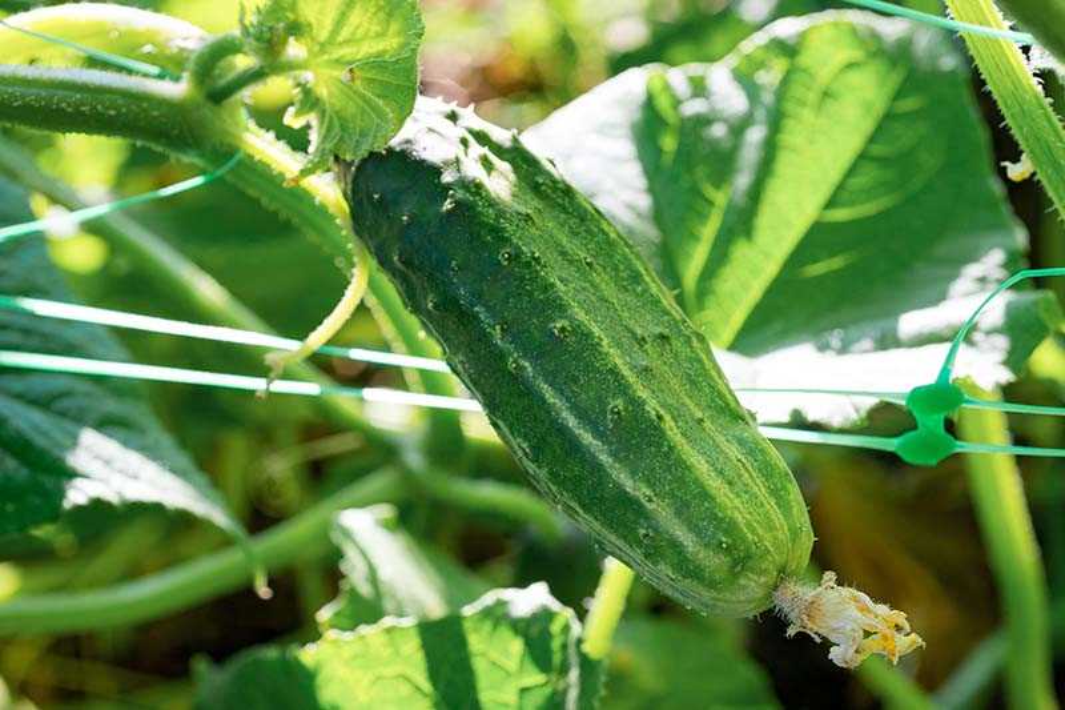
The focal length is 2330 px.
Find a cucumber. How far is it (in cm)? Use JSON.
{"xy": [582, 362], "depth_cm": 42.2}
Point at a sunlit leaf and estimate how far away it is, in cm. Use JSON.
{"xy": [421, 662], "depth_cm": 50.1}
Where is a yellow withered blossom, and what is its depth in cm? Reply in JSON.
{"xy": [846, 621], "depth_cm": 40.9}
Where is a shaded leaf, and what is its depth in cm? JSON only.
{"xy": [392, 573], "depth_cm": 56.3}
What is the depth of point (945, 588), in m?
0.748
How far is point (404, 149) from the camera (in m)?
0.446
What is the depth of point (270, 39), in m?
0.438
